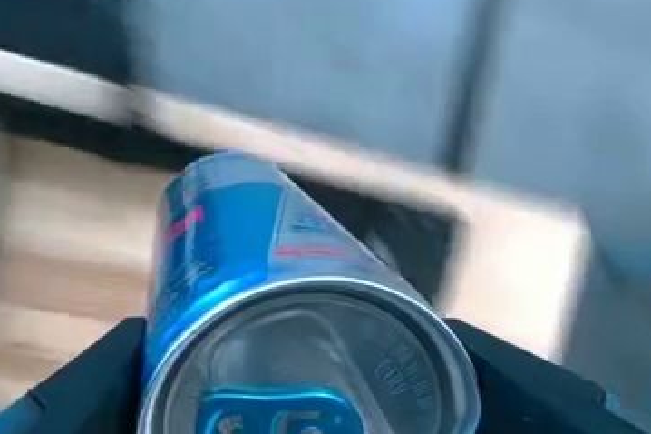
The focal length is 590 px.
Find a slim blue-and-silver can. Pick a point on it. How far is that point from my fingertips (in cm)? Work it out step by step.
Where the fingertips would meet: pixel (312, 343), depth ≈ 10.9 cm
Slim blue-and-silver can: pixel (309, 416), depth ≈ 8.1 cm
Forward = object depth − fingertip depth = 8.1 − 10.9 = -2.8 cm
Right of the fingertips ≈ -0.3 cm
Down from the fingertips ≈ 0.5 cm
Distance = √(forward² + right² + down²) = √((-2.8)² + (-0.3)² + 0.5²) = 2.9 cm
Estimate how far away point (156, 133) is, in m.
0.341
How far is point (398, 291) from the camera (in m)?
0.080
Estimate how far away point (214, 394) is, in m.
0.080
